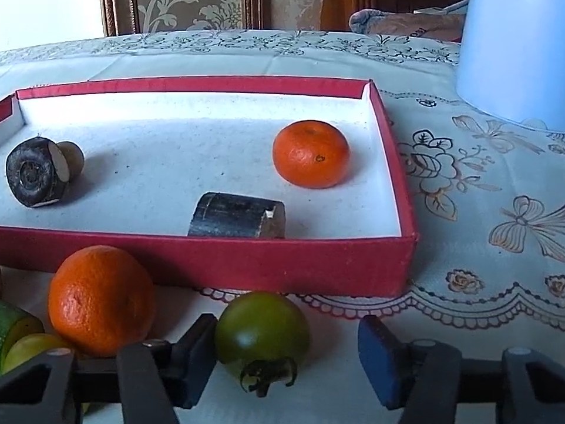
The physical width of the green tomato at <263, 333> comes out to 2.8 centimetres.
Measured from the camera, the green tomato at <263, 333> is 12.4 centimetres away.
